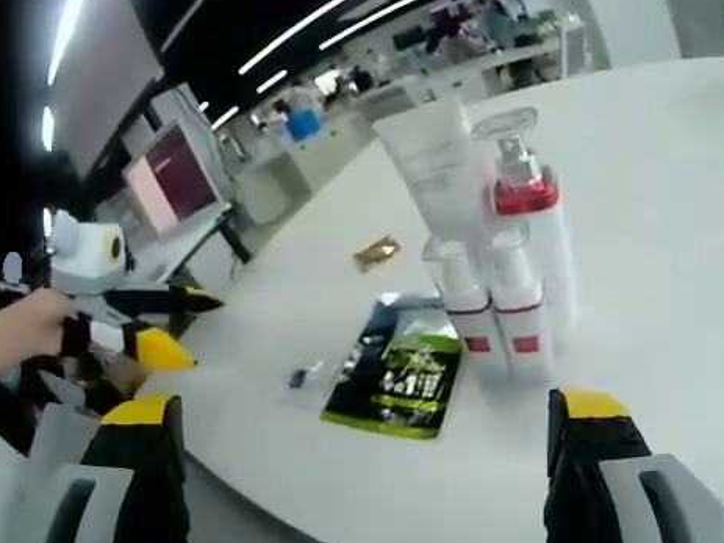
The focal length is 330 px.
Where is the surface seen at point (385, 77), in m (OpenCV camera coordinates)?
(0.316, -2.606, 3.915)

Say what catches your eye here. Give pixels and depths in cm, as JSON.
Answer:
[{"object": "tall translucent white tube", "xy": [435, 177], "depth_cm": 18.9}, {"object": "flat black-and-green foil sachet", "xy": [407, 373], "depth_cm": 27.0}, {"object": "red collar", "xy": [526, 197], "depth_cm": 15.8}]

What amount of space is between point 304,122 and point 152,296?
297.6 cm

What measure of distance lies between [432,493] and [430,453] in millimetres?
32

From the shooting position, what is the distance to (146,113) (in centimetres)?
66.1

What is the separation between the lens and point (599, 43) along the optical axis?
1589mm

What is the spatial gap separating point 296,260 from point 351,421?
39.7 cm

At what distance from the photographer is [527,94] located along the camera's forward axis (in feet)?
2.66

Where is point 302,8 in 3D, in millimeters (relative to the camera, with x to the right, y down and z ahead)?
(-781, -3377, 3241)

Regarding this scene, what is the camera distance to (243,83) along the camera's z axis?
4.04m

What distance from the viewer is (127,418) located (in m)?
0.07

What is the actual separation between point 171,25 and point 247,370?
386.1 centimetres

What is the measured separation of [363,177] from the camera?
85.3 centimetres

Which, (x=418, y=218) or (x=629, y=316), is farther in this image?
(x=418, y=218)

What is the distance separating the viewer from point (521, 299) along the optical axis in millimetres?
159

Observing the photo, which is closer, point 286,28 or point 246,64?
point 286,28

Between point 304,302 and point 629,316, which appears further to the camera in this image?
point 304,302

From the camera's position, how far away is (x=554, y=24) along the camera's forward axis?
2788mm
